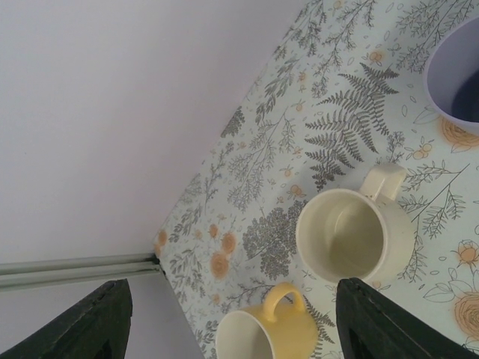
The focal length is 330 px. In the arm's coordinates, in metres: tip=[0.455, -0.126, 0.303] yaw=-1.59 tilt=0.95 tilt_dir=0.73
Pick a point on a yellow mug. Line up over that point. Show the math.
Yellow mug: pixel (267, 330)
Where the gripper would land: (451, 257)
Error right in the image ≈ -0.140 m
Error up in the image ≈ -0.068 m
Image right, in the arm's axes = (cos(yaw), sin(yaw)) = (cos(-1.59), sin(-1.59)) = (-0.019, -1.000)
Image up, in the arm's axes = (-sin(yaw), cos(yaw)) = (1.000, -0.019)
Move = error right * image right + error up * image up = -0.140 * (-0.019, -1.000) + (-0.068) * (1.000, -0.019) = (-0.065, 0.141) m
Target = tip + move = (0.455, -0.126) + (-0.065, 0.141) = (0.390, 0.015) m
Distance to move = sqrt((-0.065)^2 + 0.141^2) = 0.155 m
Already lined up (within 0.02 m)? 0.155 >= 0.02, so no
